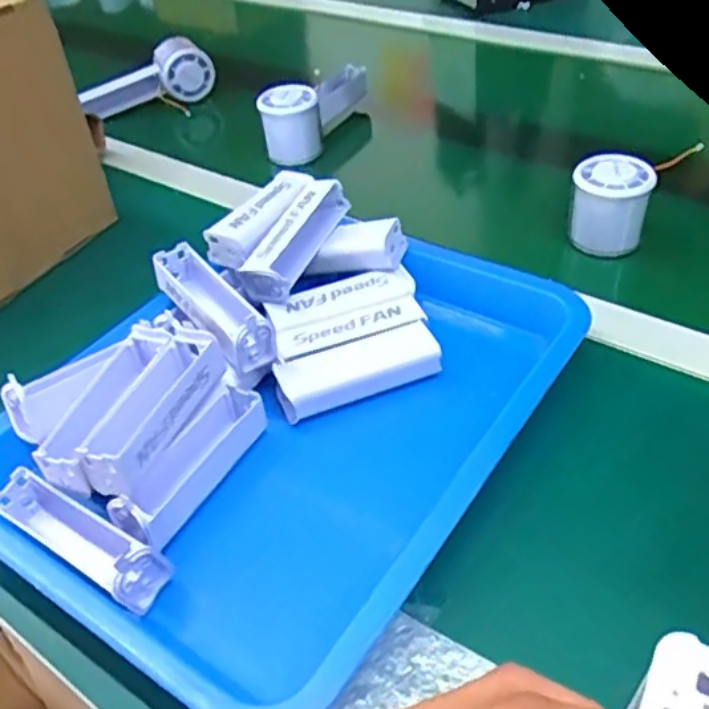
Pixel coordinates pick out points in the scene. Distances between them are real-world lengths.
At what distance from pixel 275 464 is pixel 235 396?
46mm

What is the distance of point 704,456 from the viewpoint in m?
0.429

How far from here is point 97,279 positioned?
2.089ft

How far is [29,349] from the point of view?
593mm

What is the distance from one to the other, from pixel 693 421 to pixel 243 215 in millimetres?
326

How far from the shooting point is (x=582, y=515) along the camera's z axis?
405 millimetres

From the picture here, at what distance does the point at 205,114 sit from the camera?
912 millimetres

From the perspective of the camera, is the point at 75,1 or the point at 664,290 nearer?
the point at 664,290

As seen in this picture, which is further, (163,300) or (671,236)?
(671,236)

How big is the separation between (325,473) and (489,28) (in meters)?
0.843

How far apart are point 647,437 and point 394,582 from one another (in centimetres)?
19.5

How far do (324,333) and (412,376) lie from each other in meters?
0.063

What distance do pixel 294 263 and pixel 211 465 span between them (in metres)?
0.164

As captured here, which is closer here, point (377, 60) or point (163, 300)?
point (163, 300)

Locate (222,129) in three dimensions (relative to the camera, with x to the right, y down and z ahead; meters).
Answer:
(-0.168, -0.285, 0.939)

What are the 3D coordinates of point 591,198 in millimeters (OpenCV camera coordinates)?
(179, -118, 559)

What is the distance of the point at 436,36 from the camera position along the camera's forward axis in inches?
45.12

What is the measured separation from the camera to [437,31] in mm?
1130

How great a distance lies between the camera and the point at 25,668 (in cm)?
76.0

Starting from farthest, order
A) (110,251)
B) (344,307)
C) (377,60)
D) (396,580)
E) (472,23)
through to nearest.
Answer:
(377,60) → (472,23) → (110,251) → (344,307) → (396,580)

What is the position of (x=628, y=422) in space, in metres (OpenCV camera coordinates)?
(0.163, 0.041, 0.441)

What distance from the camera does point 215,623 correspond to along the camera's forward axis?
372mm

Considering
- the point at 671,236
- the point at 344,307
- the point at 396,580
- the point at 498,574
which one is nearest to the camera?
the point at 396,580
